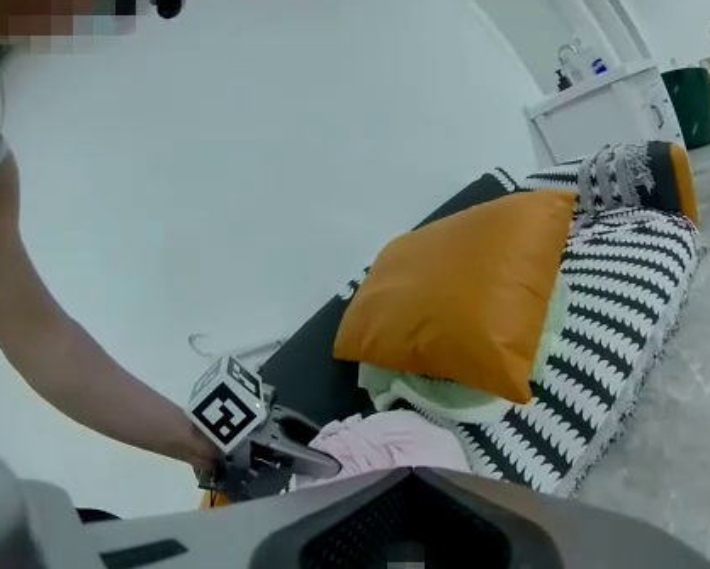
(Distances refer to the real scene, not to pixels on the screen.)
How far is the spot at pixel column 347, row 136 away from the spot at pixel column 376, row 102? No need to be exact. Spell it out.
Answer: Eighteen centimetres.
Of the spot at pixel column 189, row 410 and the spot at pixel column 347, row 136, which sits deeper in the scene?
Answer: The spot at pixel column 347, row 136.
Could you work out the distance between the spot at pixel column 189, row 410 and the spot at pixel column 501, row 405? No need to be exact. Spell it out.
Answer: Forty-three centimetres.
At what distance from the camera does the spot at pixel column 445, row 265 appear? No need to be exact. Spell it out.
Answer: Thirty-nine centimetres.
